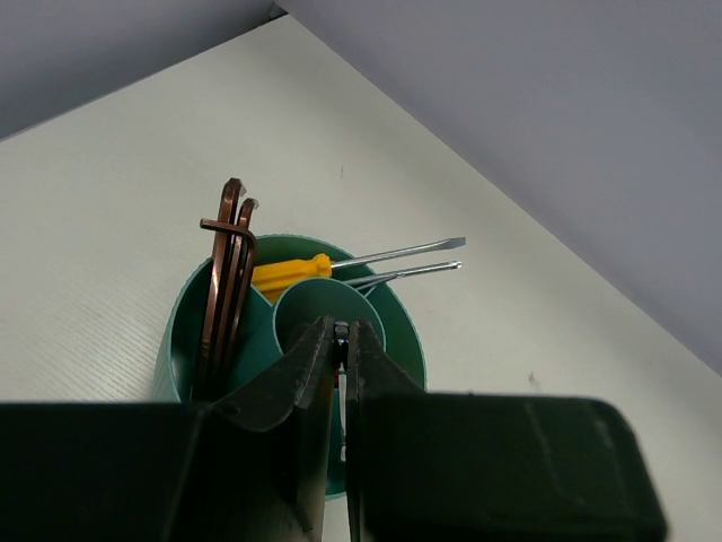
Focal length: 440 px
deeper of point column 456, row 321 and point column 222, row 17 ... Point column 222, row 17
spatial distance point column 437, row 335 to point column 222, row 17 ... 44.3 centimeters
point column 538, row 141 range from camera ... 57.0 centimeters
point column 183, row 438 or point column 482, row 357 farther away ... Point column 482, row 357
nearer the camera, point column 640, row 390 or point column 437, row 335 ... Point column 437, row 335
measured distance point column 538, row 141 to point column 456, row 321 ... 29.7 centimeters
